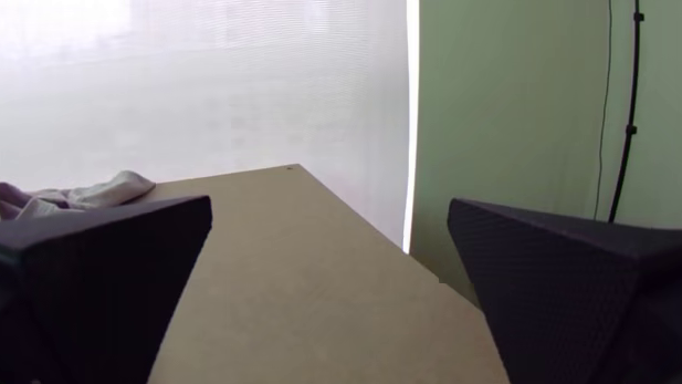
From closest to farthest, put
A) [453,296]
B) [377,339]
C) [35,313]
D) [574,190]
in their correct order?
[35,313] < [377,339] < [453,296] < [574,190]

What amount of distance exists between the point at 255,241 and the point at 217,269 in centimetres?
5.9

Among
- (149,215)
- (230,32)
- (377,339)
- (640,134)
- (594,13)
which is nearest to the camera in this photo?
(149,215)

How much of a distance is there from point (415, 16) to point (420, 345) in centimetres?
61.5

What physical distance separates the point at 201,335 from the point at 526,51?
913mm

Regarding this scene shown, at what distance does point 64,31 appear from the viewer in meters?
0.412

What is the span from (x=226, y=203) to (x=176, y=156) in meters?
0.160

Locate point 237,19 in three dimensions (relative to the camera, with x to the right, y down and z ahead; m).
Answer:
(-0.163, -0.263, 0.529)

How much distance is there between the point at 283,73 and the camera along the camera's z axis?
59.5 cm

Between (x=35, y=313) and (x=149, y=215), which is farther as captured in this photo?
(x=149, y=215)

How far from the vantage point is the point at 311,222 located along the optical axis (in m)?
0.426

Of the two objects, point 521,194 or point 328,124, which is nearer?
point 328,124

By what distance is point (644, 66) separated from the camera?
75.1cm

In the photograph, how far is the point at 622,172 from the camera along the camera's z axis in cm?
85.8

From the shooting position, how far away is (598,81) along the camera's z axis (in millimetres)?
990

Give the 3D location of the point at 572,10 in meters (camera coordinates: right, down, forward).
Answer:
(0.676, -0.480, 0.851)

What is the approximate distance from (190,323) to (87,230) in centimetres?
24.6

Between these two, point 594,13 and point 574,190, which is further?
point 574,190

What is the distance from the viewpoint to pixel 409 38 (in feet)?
2.232

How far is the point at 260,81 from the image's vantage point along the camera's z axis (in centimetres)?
58.2

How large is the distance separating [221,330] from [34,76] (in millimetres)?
471

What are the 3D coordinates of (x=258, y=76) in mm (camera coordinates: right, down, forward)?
(-133, -182, 578)

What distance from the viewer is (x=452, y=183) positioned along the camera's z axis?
0.856 m
